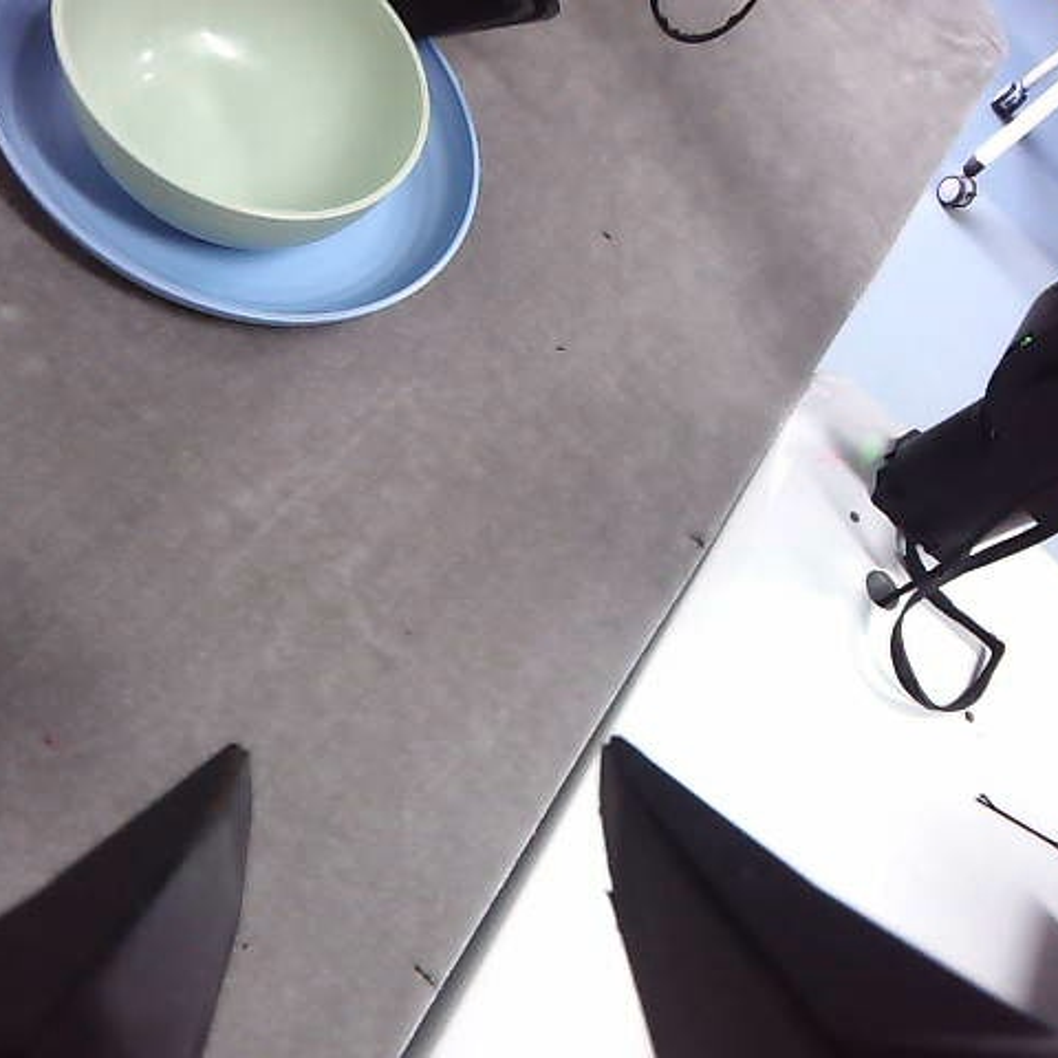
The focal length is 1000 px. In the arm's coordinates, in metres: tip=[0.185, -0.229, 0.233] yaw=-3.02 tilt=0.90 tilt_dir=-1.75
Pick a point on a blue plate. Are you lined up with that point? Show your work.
Blue plate: at (371, 247)
Spot straight below the gripper: (178, 947)
Offset right in the picture ≈ 0.047 m
Offset up in the picture ≈ 0.275 m
Picture right, in the arm's axes = (cos(yaw), sin(yaw)) = (cos(-3.02), sin(-3.02)) = (-0.993, -0.121)
Picture up, in the arm's axes = (-sin(yaw), cos(yaw)) = (0.121, -0.993)
Move = offset right · picture right + offset up · picture up = 0.047 · (-0.993, -0.121) + 0.275 · (0.121, -0.993) = (-0.013, -0.279) m
Target = tip + move = (0.185, -0.229) + (-0.013, -0.279) = (0.172, -0.508) m
Distance to move = √((-0.013)² + (-0.279)²) = 0.279 m
Lined up (within 0.02 m)? 0.279 ≥ 0.02, so no
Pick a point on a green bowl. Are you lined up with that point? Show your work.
Green bowl: at (241, 100)
Spot straight below the gripper: (178, 947)
Offset right in the picture ≈ -0.015 m, ignoring height (the point only appears right of the landing spot because of the viewpoint)
Offset up in the picture ≈ 0.333 m
Picture right, in the arm's axes = (cos(yaw), sin(yaw)) = (cos(-3.02), sin(-3.02)) = (-0.993, -0.121)
Picture up, in the arm's axes = (-sin(yaw), cos(yaw)) = (0.121, -0.993)
Move = offset right · picture right + offset up · picture up = -0.015 · (-0.993, -0.121) + 0.333 · (0.121, -0.993) = (0.055, -0.329) m
Target = tip + move = (0.185, -0.229) + (0.055, -0.329) = (0.240, -0.558) m
Distance to move = √(0.055² + (-0.329)²) = 0.334 m
Lined up (within 0.02 m)? 0.334 ≥ 0.02, so no
